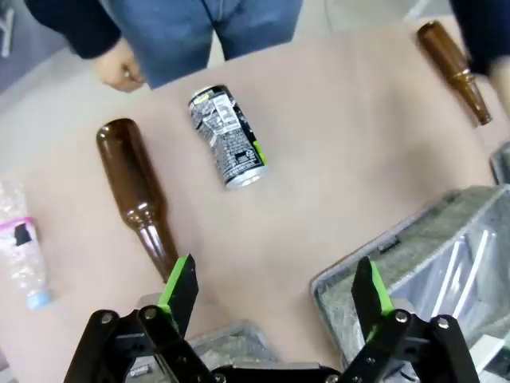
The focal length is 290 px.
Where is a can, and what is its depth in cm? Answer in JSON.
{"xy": [220, 121], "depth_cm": 30.7}
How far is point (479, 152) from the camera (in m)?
0.383
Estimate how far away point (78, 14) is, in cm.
26.0
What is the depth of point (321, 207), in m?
0.349
